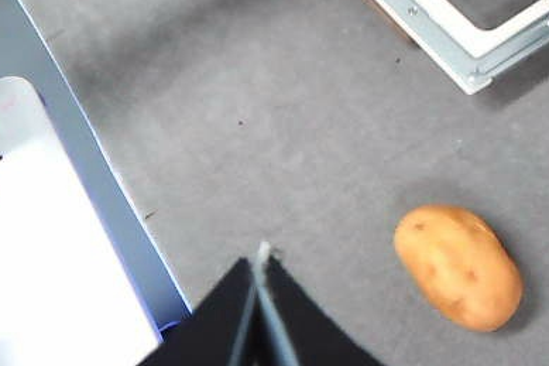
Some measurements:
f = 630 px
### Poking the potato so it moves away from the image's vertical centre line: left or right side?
left

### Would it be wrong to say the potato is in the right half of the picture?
no

